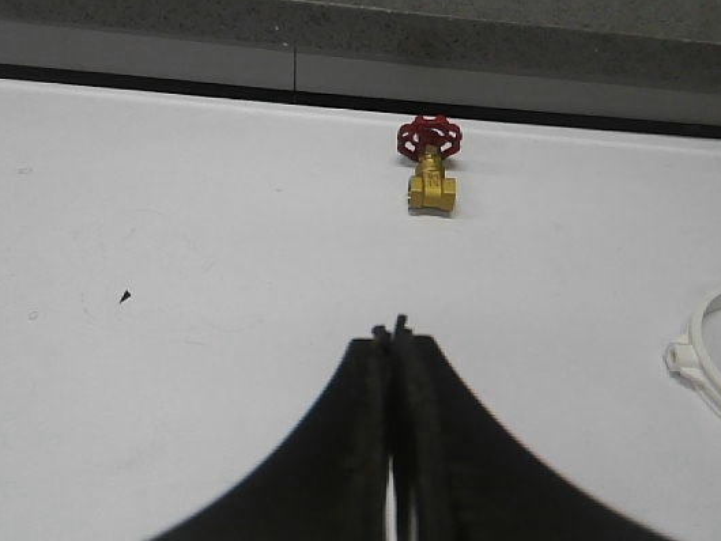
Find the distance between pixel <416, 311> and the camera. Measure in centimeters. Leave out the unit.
43.4
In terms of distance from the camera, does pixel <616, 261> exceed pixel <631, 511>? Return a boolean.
True
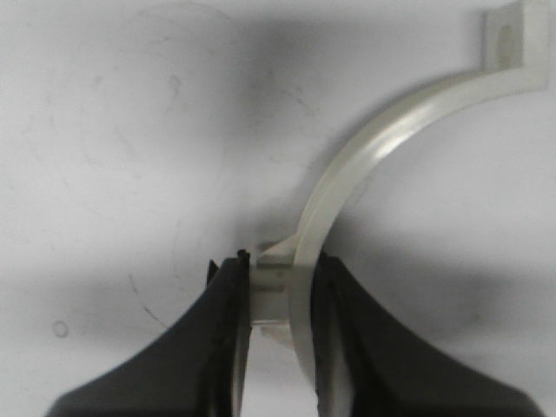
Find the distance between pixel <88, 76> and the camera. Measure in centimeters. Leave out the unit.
12.2
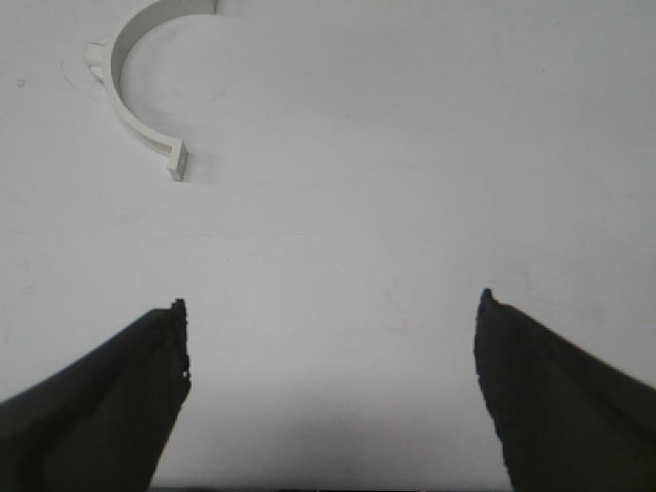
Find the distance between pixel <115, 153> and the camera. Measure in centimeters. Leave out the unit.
33.2
